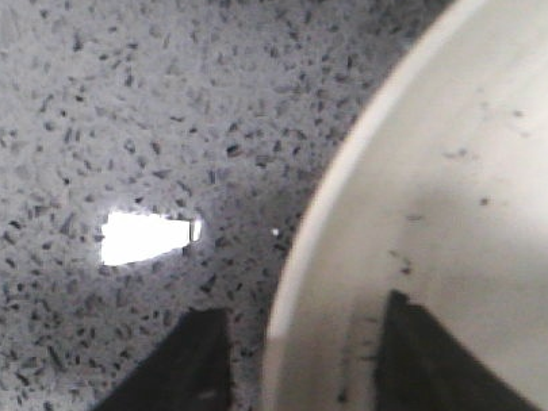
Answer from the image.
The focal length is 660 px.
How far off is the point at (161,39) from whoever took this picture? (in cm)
Its depth is about 12.6 cm.
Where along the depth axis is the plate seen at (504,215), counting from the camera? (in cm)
The depth is 12.4 cm.
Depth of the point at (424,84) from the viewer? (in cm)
Close to 11.9 cm.
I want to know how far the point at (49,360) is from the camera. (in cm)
13.7 cm or so.
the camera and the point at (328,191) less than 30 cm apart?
Yes.
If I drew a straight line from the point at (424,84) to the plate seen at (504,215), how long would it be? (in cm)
I'd say 2.9 cm.
